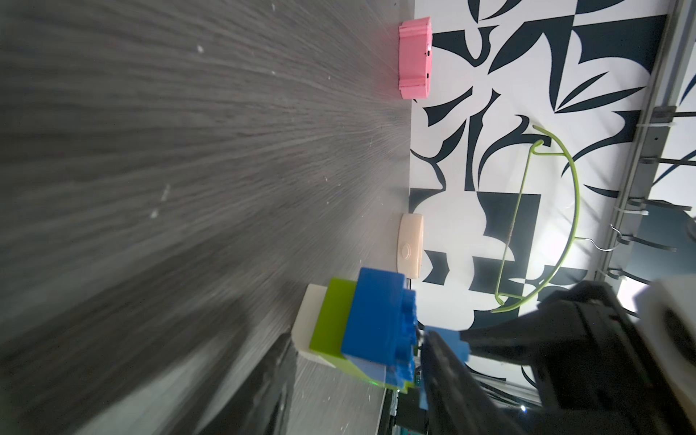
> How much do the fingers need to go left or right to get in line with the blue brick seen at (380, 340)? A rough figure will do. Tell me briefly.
Maybe 1 centimetre right.
